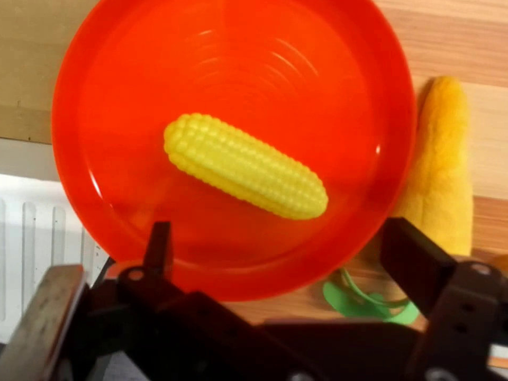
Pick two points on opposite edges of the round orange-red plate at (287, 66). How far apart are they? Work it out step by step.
Actual size: about 18.7 cm
Edges: (54, 150), (411, 150)
Size in pixels = 411 - 54 = 357 px
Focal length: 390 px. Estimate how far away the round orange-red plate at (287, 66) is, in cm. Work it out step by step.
Depth = focal length * actual size / size in pixels = 390 * 18.7 / 357 = 20.4 cm
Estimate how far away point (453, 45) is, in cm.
20.5
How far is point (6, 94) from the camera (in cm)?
31.1
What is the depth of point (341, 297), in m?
0.233
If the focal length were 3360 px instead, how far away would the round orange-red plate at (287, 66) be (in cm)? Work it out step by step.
Depth = focal length * actual size / size in pixels = 3360 * 18.7 / 357 = 176.0 cm
